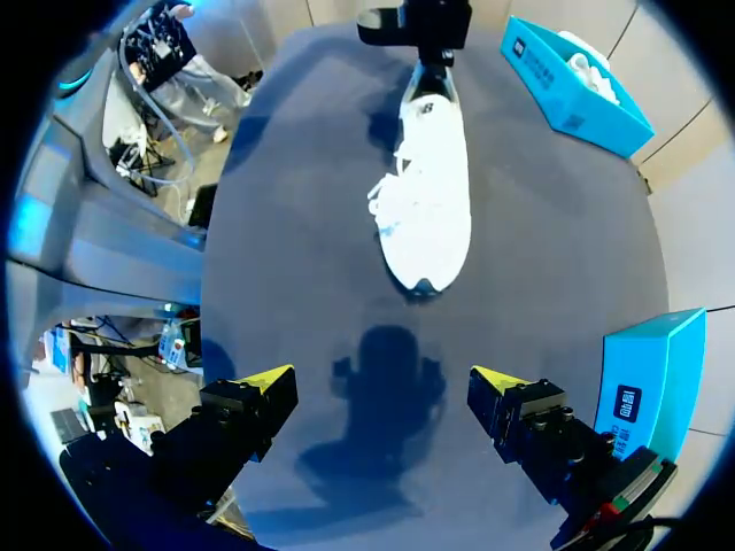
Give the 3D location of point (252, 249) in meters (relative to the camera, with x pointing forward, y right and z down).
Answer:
(0.308, -0.188, -0.047)

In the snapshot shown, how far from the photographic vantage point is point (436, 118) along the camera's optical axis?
22.5cm

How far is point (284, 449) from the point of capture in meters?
0.263

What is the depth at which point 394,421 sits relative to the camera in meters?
0.267

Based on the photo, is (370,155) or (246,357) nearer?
(246,357)

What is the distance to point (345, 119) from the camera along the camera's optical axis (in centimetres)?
33.9

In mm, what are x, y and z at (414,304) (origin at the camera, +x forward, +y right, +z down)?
(289, 37, 27)

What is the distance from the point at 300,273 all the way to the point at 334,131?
0.790 feet

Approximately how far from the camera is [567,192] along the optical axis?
0.306m

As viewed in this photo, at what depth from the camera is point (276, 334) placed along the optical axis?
0.948 feet

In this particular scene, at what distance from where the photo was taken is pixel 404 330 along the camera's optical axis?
28.5 centimetres

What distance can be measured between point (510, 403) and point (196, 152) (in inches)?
89.10

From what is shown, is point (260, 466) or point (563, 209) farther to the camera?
point (563, 209)

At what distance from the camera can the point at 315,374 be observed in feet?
0.918

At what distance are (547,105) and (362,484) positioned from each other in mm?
756

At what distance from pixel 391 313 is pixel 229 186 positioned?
343mm

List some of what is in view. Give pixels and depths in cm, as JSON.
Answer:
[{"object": "shoe", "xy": [431, 208], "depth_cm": 22.8}]
